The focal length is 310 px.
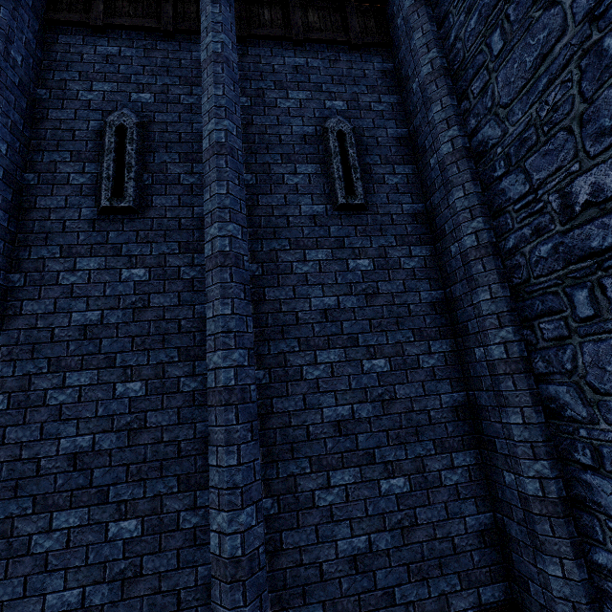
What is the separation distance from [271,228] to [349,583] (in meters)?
4.61

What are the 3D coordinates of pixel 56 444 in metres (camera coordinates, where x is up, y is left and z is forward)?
(-1.58, 2.86, 3.51)

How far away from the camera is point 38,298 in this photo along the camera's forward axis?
3.89 metres

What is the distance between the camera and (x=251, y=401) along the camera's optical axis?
3232 mm

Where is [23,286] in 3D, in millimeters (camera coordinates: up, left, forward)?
(250, 3605, 3904)

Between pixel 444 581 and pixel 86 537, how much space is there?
4126 mm

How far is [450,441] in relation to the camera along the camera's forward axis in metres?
4.11

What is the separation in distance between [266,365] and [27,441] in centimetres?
281

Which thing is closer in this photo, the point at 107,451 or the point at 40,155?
the point at 107,451

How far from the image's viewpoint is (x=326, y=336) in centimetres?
425

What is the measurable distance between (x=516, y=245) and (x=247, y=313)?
338cm

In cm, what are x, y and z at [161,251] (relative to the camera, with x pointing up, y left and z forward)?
(77, 202, 426)

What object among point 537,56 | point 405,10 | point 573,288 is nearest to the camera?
point 573,288

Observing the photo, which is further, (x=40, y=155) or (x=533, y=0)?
(x=40, y=155)

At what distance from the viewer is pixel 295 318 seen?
168 inches

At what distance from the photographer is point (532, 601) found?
3455 mm

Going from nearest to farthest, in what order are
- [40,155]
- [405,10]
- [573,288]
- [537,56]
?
[573,288], [537,56], [40,155], [405,10]

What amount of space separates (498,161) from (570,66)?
1.07 metres

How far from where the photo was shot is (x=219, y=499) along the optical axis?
9.55 ft

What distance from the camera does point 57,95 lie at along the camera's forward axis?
468 cm

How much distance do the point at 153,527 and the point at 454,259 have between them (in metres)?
5.08

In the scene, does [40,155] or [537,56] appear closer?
[537,56]

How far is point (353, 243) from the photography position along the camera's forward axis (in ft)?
15.4
